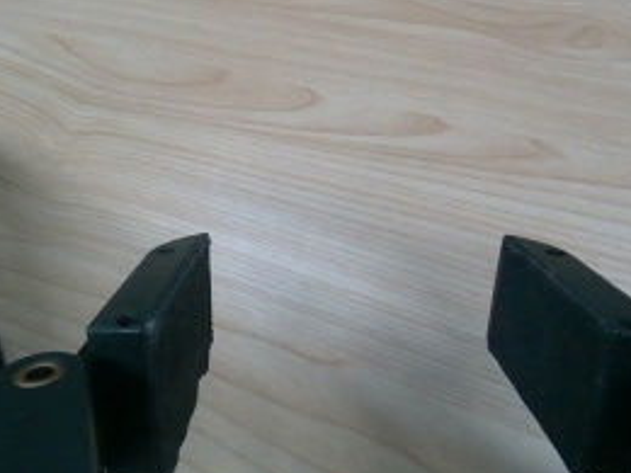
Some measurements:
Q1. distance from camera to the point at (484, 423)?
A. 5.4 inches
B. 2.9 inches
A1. A

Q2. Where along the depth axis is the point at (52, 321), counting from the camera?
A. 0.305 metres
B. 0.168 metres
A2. B

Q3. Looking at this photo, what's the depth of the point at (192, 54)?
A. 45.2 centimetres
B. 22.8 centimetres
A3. B

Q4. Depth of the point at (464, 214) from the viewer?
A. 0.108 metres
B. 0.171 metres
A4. B

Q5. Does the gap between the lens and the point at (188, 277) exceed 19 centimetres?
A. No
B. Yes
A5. A

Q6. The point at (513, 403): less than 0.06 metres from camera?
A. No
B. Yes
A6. A

